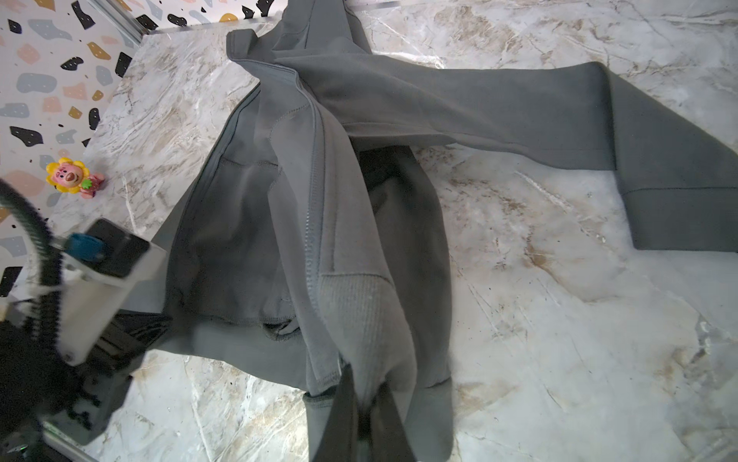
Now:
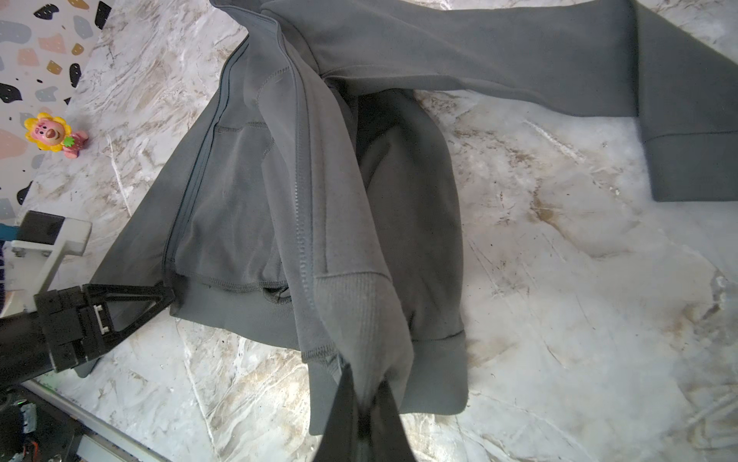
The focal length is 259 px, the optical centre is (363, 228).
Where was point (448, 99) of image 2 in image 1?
[445, 150]
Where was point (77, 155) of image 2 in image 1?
[93, 195]
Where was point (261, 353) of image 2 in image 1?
[268, 395]
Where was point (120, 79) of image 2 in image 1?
[138, 124]
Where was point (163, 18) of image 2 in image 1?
[180, 69]
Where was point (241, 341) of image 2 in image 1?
[249, 383]
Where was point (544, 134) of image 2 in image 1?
[533, 184]
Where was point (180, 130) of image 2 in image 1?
[193, 174]
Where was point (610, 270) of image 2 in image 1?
[602, 315]
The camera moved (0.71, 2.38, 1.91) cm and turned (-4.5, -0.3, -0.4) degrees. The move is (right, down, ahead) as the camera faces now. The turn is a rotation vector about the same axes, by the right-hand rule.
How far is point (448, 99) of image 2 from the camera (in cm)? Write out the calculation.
Same point in image 1: (445, 150)
Lens distortion: small, but non-square pixels can throw off triangulation
Depth ~ 30.7 cm
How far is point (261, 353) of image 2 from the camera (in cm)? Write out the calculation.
Same point in image 1: (268, 395)
Lens distortion: small, but non-square pixels can throw off triangulation
Depth ~ 29.2 cm
